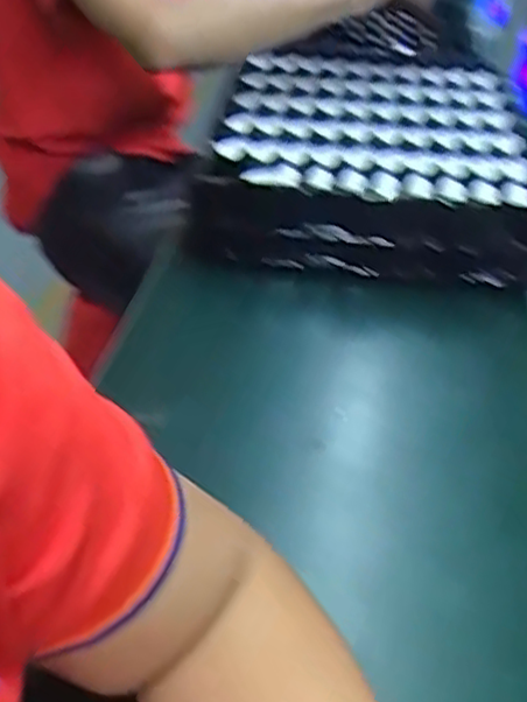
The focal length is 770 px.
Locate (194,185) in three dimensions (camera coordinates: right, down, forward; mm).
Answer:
(-63, -152, 727)

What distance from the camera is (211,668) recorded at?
0.321 m

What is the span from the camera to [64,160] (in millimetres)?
1118

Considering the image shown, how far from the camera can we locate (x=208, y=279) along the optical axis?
0.747m

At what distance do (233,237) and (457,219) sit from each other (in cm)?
20.3

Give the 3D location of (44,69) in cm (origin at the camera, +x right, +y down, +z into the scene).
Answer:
(-28.8, -37.2, 106.7)

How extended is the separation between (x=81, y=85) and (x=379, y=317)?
59.6 cm

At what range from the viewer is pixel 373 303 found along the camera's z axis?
70.2cm

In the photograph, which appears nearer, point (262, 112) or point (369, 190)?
point (369, 190)

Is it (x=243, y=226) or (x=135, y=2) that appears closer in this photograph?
(x=243, y=226)

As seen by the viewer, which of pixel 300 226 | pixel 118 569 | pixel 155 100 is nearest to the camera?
pixel 118 569

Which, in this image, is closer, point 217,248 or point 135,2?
point 217,248

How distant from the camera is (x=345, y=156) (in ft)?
2.571

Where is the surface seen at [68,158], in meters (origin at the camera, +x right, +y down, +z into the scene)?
(-0.272, -0.269, 1.115)

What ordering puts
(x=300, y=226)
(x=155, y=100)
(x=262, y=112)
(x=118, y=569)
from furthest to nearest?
(x=155, y=100) > (x=262, y=112) > (x=300, y=226) > (x=118, y=569)

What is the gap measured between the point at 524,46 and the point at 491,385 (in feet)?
3.327

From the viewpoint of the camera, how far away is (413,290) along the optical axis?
2.306 ft

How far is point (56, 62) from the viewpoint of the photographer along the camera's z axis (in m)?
1.057

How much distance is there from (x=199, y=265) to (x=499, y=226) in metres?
0.281

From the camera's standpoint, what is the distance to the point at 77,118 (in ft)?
3.550

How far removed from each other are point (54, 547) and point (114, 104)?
89.2cm

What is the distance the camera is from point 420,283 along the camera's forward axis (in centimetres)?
70.6

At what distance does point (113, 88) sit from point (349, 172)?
44.7 centimetres
